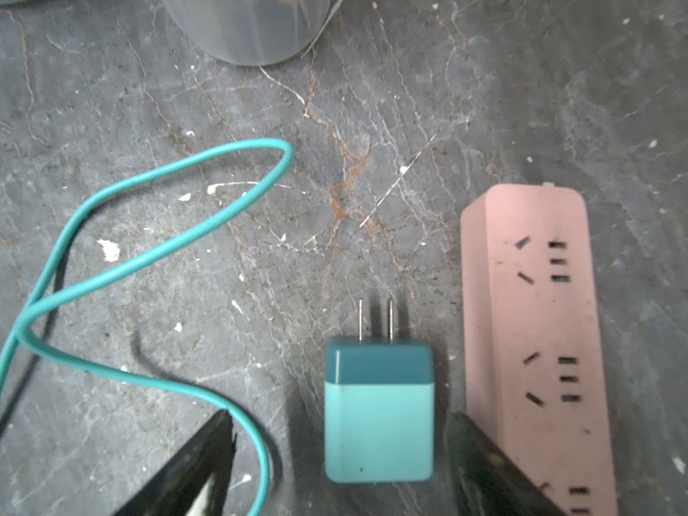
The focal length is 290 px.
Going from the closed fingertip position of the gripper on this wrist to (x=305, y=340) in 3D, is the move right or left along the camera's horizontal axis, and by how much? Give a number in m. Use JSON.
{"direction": "left", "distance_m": 0.018}

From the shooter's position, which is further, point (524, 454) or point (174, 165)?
point (174, 165)

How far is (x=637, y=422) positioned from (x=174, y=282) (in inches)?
8.86

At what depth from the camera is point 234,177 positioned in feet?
0.452

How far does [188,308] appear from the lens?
128mm

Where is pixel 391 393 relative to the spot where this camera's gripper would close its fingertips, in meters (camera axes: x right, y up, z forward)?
(0.016, 0.007, 0.005)

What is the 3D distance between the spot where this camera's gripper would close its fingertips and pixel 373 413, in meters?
0.010

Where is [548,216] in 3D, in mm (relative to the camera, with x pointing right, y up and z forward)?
(84, 16, 118)

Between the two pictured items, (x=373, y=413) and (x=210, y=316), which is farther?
(x=210, y=316)

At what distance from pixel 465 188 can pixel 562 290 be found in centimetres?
6.1

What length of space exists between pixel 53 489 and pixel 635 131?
1.047 feet

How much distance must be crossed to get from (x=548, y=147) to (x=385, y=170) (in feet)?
0.297

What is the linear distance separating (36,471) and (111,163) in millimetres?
123

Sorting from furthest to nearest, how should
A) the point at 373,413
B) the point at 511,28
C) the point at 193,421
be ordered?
the point at 511,28, the point at 193,421, the point at 373,413

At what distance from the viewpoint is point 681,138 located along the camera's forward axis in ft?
0.533

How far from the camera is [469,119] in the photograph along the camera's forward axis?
153 mm

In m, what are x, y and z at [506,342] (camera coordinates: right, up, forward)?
(0.061, -0.030, 0.109)

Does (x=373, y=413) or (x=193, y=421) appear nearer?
(x=373, y=413)

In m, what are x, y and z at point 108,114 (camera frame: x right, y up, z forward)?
(-0.112, 0.064, 0.137)

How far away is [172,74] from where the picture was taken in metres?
0.143

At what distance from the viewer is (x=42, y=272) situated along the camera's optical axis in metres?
0.122

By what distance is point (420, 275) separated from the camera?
0.454ft

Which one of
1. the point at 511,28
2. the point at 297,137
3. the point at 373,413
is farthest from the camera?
the point at 511,28

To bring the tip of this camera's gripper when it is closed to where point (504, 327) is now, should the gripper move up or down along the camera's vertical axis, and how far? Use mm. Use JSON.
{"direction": "up", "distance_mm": 26}

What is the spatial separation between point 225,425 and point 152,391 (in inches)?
2.37

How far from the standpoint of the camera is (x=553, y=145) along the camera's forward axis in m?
0.155

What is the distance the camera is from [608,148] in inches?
6.20
